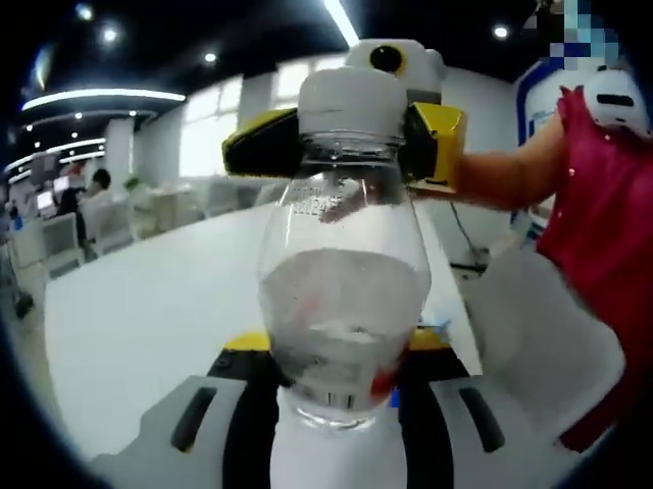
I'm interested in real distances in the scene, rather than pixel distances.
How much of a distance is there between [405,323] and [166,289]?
0.566 meters

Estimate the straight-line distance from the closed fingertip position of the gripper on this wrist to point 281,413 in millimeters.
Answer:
192

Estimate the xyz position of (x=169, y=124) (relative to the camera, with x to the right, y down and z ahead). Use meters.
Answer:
(-3.716, -2.581, 3.281)

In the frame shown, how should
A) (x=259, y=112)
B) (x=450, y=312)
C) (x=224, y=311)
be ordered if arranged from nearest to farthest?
(x=224, y=311) → (x=450, y=312) → (x=259, y=112)

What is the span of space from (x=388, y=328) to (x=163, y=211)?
3.636 m

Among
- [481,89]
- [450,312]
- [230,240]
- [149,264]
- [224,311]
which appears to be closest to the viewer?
[224,311]

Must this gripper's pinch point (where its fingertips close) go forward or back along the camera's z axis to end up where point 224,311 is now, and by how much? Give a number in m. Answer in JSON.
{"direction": "forward", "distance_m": 0.258}

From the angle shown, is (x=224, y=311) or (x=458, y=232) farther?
(x=458, y=232)

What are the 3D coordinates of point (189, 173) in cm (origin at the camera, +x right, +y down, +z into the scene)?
(-285.2, -128.7, 339.7)

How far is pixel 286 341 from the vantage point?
6.6 centimetres

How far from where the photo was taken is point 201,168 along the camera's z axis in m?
3.271

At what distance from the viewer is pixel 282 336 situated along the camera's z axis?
0.066m

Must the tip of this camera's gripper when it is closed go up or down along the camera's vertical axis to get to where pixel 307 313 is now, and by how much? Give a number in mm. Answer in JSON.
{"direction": "up", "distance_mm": 29}

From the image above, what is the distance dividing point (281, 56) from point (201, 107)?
1.837 meters

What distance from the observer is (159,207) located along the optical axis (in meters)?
2.504

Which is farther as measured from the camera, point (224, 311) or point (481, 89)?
point (481, 89)

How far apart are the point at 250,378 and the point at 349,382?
0.118ft

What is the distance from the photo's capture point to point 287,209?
0.208ft

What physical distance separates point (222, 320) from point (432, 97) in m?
0.450

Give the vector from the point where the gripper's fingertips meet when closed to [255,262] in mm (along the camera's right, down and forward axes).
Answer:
(-234, 18, 490)

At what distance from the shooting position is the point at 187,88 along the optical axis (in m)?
2.830

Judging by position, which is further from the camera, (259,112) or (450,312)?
(259,112)

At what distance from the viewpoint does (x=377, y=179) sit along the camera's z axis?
5.8 centimetres

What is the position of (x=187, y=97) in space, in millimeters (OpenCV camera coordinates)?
(-3099, -2982, 2990)

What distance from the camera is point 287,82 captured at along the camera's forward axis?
8.094ft

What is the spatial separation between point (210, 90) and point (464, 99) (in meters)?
4.138

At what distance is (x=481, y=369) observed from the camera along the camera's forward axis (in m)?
0.252
